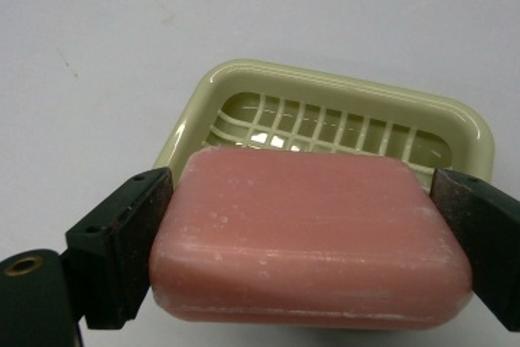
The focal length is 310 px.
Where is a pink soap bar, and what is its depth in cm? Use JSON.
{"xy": [305, 240], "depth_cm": 7.0}
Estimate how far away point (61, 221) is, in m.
0.16
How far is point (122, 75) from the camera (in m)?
0.20
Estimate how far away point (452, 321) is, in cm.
11.8
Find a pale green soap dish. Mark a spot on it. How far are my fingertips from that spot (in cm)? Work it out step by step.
Where the fingertips would meet: pixel (298, 197), depth ≈ 11.2 cm
Pale green soap dish: pixel (265, 104), depth ≈ 15.3 cm
Forward = object depth − fingertip depth = 15.3 − 11.2 = 4.1 cm
Right of the fingertips ≈ -1.3 cm
Down from the fingertips ≈ -4.2 cm
Total distance = √(forward² + right² + down²) = √(4.1² + (-1.3)² + (-4.2)²) = 6.0 cm
